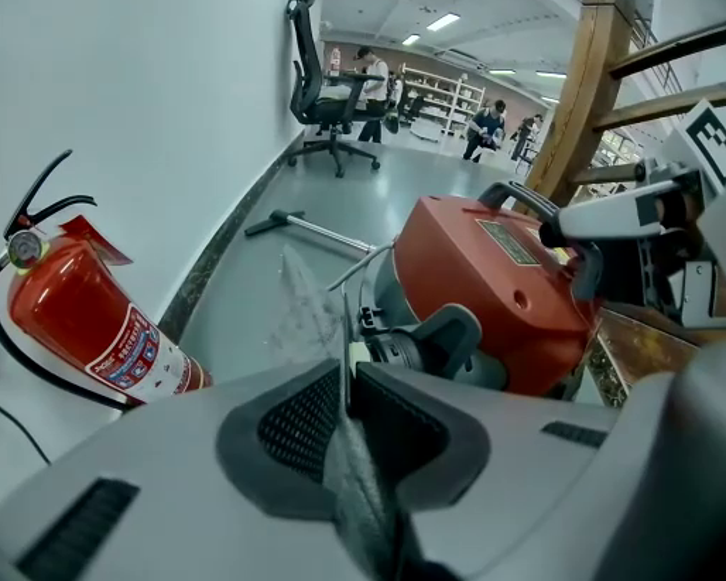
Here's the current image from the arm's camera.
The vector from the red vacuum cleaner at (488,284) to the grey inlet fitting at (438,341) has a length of 4 centimetres.
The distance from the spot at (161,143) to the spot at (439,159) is 268 centimetres.
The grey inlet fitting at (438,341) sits 13 centimetres from the camera.
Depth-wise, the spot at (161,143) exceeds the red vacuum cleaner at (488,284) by 16 centimetres.
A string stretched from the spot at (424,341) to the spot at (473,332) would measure 4 centimetres.
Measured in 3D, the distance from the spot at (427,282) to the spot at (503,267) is 6 centimetres.
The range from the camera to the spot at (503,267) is 13 centimetres.
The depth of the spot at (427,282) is 16 centimetres.
